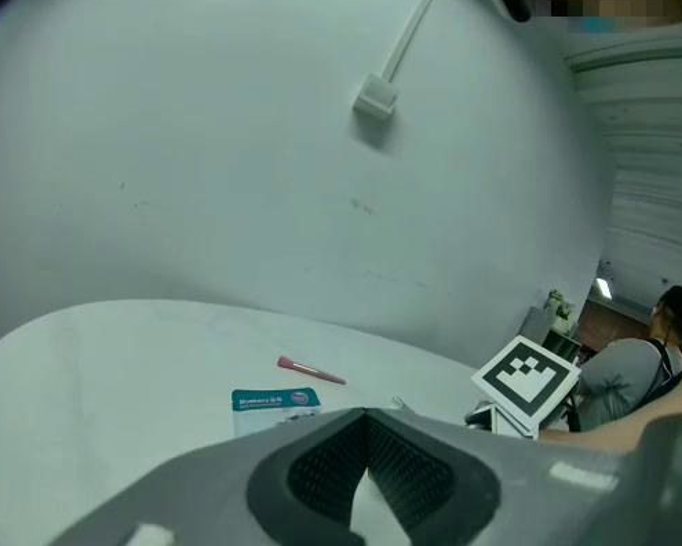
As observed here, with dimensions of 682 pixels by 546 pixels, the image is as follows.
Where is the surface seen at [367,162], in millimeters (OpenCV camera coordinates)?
(62, -284, 507)

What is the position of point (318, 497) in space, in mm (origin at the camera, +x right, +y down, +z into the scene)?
(-11, 82, 51)

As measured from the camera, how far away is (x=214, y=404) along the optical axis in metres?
0.246

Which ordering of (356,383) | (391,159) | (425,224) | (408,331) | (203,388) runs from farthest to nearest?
(408,331) → (425,224) → (391,159) → (356,383) → (203,388)

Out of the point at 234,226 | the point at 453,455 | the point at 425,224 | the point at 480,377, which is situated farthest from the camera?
the point at 425,224

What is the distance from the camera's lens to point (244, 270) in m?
0.493

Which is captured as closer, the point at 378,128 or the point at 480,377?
the point at 480,377

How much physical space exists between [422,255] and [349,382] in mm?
417

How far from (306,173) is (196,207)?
0.877 feet

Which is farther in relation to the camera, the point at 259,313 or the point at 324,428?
the point at 259,313

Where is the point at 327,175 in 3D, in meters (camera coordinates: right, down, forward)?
(-0.035, -0.236, 0.494)

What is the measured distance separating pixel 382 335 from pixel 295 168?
525 mm

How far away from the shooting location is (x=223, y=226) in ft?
1.517

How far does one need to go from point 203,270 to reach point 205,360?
22.9 centimetres

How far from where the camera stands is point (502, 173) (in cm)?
60.9

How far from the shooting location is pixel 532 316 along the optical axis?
810mm

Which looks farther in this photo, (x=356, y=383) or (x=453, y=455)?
(x=356, y=383)

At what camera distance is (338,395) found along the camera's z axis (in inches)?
14.07

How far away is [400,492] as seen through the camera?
0.056m

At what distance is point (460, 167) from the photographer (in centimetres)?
56.8

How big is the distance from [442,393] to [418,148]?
0.681 meters

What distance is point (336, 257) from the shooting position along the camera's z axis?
0.541m

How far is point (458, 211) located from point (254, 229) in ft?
1.931
